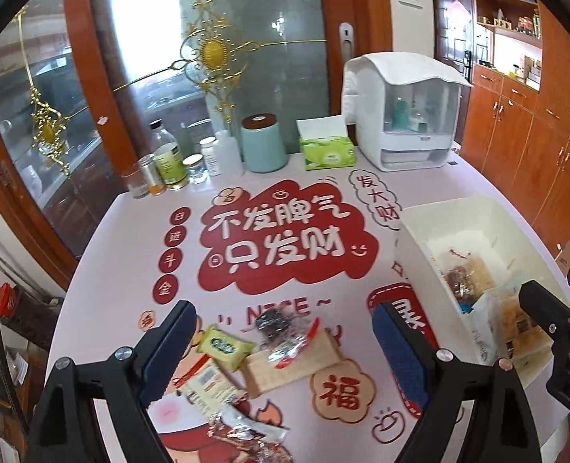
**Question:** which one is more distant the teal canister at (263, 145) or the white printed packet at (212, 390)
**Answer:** The teal canister.

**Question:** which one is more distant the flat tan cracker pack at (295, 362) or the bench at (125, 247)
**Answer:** The bench.

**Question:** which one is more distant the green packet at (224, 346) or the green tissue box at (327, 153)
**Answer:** The green tissue box.

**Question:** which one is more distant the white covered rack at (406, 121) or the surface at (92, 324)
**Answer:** The white covered rack at (406, 121).

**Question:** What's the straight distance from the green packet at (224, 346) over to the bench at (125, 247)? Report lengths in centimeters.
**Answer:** About 35.8 cm.

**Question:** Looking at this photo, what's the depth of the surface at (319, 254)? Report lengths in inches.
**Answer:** About 15.9 in.

